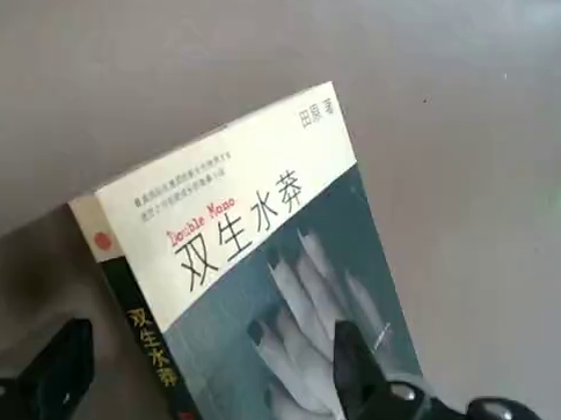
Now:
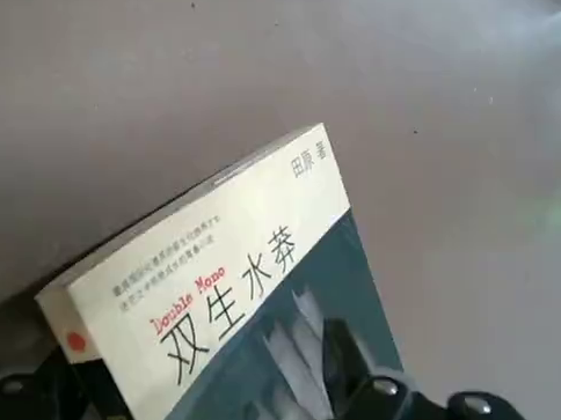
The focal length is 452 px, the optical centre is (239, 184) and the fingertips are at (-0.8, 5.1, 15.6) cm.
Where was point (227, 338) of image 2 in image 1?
[235, 260]
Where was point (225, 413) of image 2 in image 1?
[232, 325]
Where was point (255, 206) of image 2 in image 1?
[264, 148]
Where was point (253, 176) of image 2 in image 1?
[263, 121]
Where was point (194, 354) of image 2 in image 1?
[205, 269]
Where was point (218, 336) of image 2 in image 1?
[227, 257]
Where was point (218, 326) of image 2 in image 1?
[227, 249]
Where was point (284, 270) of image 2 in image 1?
[290, 210]
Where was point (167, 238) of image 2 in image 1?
[183, 166]
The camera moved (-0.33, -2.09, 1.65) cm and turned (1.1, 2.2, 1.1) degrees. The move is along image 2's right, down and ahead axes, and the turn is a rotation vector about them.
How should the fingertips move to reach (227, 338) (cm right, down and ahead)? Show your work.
In image 1: (235, 260)
Lens distortion: small
Without the rotation = (235, 260) rotated by (-1.1, -2.2, -1.1) degrees = (219, 269)
Shift in y = 269 - 338 = -69 px
Pixels from centre = 269 - 184 = 85 px
Depth = (focal length × move down - pixels from centre × move ahead) / shift = (452 × (-2.09) - 85 × 1.65) / (-69) = (-944.68 - 140.25) / (-69) = -1084.93 / (-69) = 15.7 cm
Right of the camera = (x - centre x) × depth / focal length = (227 - 239) × 15.7 / 452 = -0.4 cm
Down from the camera = (y - centre y) × depth / focal length = (338 - 184) × 15.7 / 452 = 5.3 cm
Offset = (right, down, depth) - fingertips = (-0.4, 5.3, 15.7) - (-0.8, 5.1, 15.6) = (0.4, 0.2, 0.1) cm
Would closing now pinch that exact spot? yes
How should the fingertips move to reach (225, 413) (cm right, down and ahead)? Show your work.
In image 1: (232, 325)
Lens distortion: small
Without the rotation = (232, 325) rotated by (-1.1, -2.2, -1.1) degrees = (217, 335)
Shift in y = 335 - 413 = -78 px
Pixels from centre = 335 - 184 = 151 px
Depth = (focal length × move down - pixels from centre × move ahead) / shift = (452 × (-2.09) - 151 × 1.65) / (-78) = (-944.68 - 249.15) / (-78) = -1193.83 / (-78) = 15.3 cm
Right of the camera = (x - centre x) × depth / focal length = (225 - 239) × 15.3 / 452 = -0.5 cm
Down from the camera = (y - centre y) × depth / focal length = (413 - 184) × 15.3 / 452 = 7.8 cm
Offset = (right, down, depth) - fingertips = (-0.5, 7.8, 15.3) - (-0.8, 5.1, 15.6) = (0.3, 2.7, -0.3) cm
Would closing now pinch that exact spot? no
